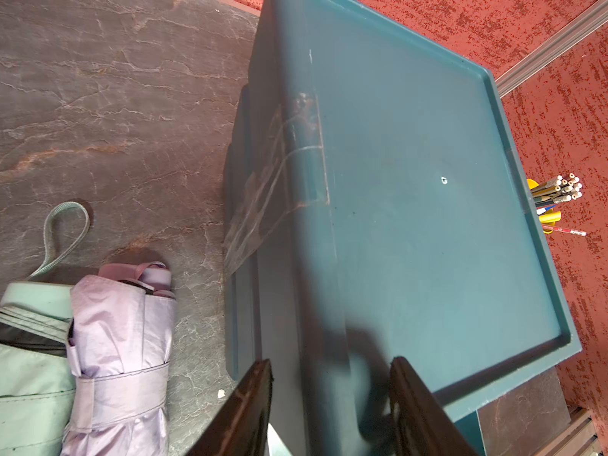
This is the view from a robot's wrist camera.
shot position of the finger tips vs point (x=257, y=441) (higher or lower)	Higher.
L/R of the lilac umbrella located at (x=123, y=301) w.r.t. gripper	Left.
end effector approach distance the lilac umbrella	8.2 cm.
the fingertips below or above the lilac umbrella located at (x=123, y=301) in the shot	Below.
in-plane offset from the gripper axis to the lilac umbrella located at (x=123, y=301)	15.1 cm to the left, then 4.3 cm down.
